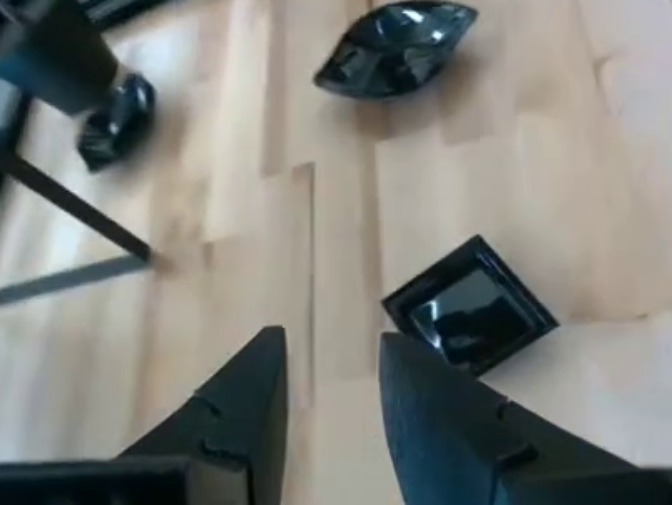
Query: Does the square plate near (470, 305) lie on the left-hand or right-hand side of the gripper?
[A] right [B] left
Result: A
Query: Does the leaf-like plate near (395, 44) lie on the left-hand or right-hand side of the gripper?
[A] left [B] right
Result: B
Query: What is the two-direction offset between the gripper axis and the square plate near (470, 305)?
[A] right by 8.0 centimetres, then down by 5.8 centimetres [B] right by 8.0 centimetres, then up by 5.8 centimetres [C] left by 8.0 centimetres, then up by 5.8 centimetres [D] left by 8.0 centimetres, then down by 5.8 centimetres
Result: A
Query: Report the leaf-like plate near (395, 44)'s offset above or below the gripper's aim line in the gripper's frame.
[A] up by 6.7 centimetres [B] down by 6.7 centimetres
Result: A
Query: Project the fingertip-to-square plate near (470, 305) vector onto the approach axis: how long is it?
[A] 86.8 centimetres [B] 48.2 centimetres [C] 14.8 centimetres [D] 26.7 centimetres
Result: C
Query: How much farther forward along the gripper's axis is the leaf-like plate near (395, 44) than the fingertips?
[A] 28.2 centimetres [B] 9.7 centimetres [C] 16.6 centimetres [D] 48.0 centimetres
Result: A
